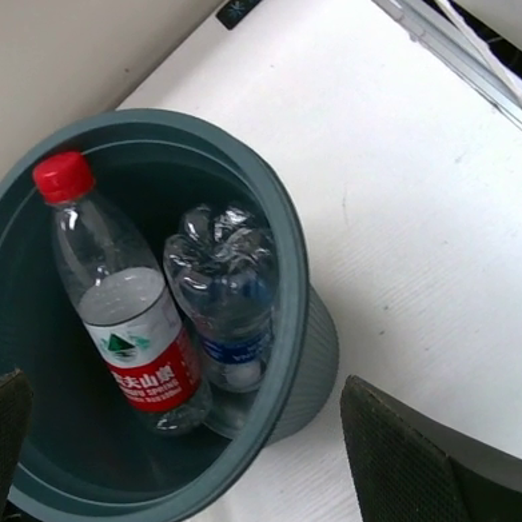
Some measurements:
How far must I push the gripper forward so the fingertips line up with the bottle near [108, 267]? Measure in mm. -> 162 mm
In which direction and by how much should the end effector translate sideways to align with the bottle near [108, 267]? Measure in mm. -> 57 mm to the left
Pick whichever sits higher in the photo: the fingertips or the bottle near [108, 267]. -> the bottle near [108, 267]
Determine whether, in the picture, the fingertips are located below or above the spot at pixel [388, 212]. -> below
